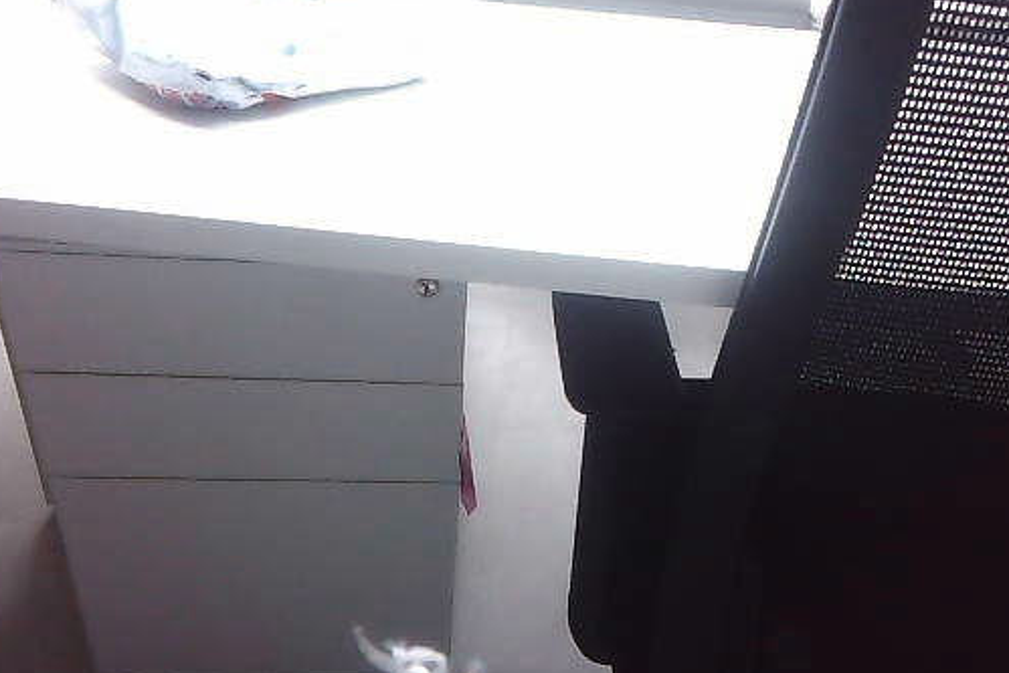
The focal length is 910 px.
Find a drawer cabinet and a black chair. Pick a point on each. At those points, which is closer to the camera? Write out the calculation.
Drawer cabinet: at (235, 451), depth ≈ 87.6 cm
Black chair: at (947, 451), depth ≈ 49.5 cm
Comparison: 49.5 < 87.6
Closer to the camera: black chair
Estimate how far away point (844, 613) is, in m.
0.561
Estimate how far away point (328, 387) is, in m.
0.838
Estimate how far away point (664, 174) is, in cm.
61.2
